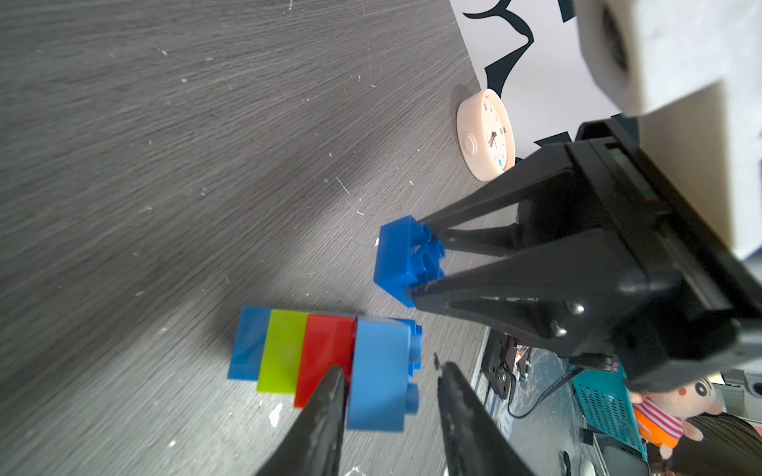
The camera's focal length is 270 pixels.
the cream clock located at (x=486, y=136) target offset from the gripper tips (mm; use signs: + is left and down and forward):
-134, -30, 314
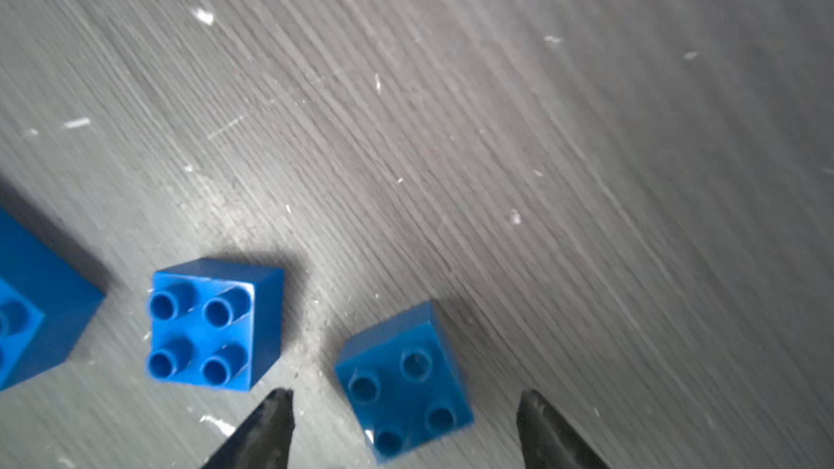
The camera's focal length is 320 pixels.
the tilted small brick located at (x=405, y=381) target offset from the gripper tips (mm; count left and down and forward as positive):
5, -11, -1
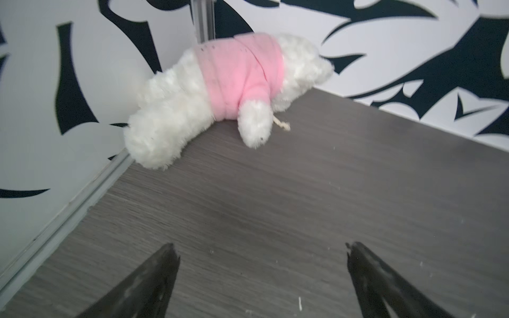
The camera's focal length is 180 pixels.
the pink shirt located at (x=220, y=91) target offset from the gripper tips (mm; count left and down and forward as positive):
51, -50, 181
